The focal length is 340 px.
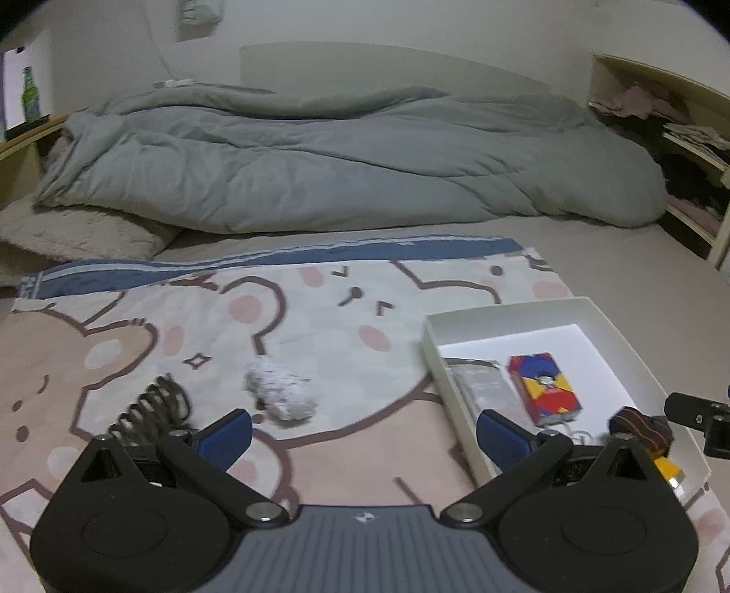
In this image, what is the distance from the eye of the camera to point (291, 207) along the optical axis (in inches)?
23.31

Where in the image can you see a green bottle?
[30,93]

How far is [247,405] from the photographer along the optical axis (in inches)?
13.26

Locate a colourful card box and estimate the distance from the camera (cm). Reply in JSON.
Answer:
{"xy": [545, 388], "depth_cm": 33.8}

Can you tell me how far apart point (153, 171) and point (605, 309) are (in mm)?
855

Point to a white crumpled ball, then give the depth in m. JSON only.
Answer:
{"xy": [283, 394], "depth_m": 0.308}

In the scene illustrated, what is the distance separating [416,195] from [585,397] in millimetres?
493

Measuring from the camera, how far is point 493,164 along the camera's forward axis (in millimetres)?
669

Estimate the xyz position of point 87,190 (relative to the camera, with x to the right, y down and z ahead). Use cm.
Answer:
(-48.5, -25.0, 40.9)

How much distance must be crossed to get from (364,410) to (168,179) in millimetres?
523

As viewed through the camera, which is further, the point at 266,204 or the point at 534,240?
the point at 534,240

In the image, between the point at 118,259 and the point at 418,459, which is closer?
the point at 418,459

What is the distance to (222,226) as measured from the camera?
58.3 centimetres

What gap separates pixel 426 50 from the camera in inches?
33.21

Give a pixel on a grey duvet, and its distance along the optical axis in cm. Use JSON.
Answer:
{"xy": [346, 154], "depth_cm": 62.5}

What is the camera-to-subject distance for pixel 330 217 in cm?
61.8

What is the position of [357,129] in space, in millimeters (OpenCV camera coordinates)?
(-18, -459, 669)

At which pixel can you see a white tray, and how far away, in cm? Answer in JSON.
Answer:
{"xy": [612, 329], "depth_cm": 38.4}

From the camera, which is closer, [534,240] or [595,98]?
[534,240]

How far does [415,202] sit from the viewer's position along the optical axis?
0.65 meters

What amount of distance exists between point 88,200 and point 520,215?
94.3cm

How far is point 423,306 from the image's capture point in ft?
1.51
